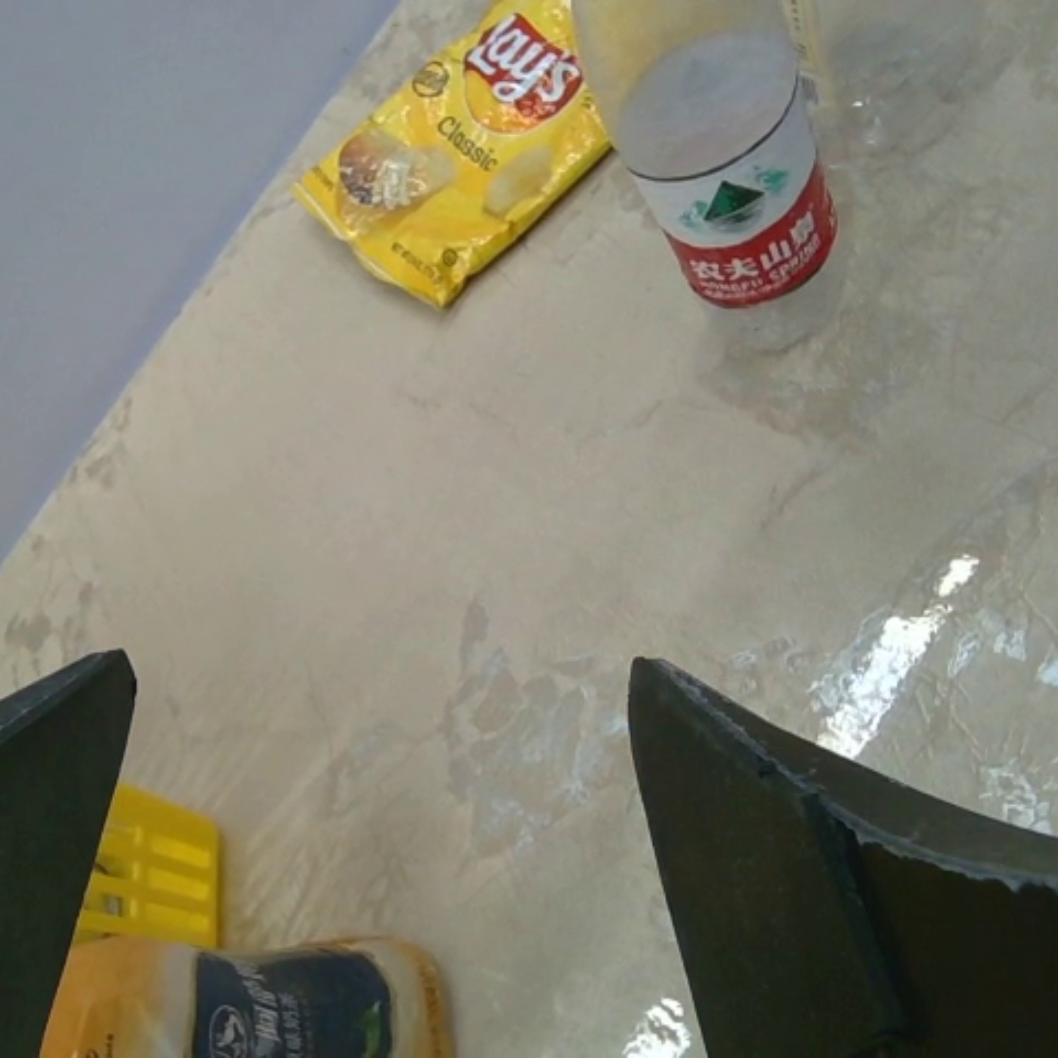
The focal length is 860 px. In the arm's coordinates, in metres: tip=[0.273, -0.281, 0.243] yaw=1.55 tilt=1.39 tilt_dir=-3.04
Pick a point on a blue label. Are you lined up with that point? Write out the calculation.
Blue label: at (256, 1006)
Spot straight below the gripper: (705, 858)
Error right in the image ~ -0.110 m
Error up in the image ~ -0.049 m
Image right, in the arm's axes = (cos(yaw), sin(yaw)) = (cos(1.55), sin(1.55)) = (0.021, 1.000)
Image up, in the arm's axes = (-sin(yaw), cos(yaw)) = (-1.000, 0.021)
Move = error right * image right + error up * image up = -0.110 * (0.021, 1.000) + (-0.049) * (-1.000, 0.021) = (0.047, -0.111) m
Goal = tip + move = (0.273, -0.281) + (0.047, -0.111) = (0.320, -0.392) m
Distance to move = sqrt(0.047**2 + (-0.111)**2) = 0.121 m
Lined up (within 0.02 m)? 0.121 >= 0.02, so no
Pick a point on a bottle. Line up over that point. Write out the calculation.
Bottle: at (737, 210)
Spot straight below the gripper: (705, 858)
Error right in the image ~ 0.070 m
Error up in the image ~ 0.203 m
Image right, in the arm's axes = (cos(yaw), sin(yaw)) = (cos(1.55), sin(1.55)) = (0.021, 1.000)
Image up, in the arm's axes = (-sin(yaw), cos(yaw)) = (-1.000, 0.021)
Move = error right * image right + error up * image up = 0.070 * (0.021, 1.000) + 0.203 * (-1.000, 0.021) = (-0.202, 0.074) m
Goal = tip + move = (0.273, -0.281) + (-0.202, 0.074) = (0.071, -0.207) m
Distance to move = sqrt((-0.202)**2 + 0.074**2) = 0.215 m
Lined up before the move (within 0.02 m)? 0.215 >= 0.02, so no
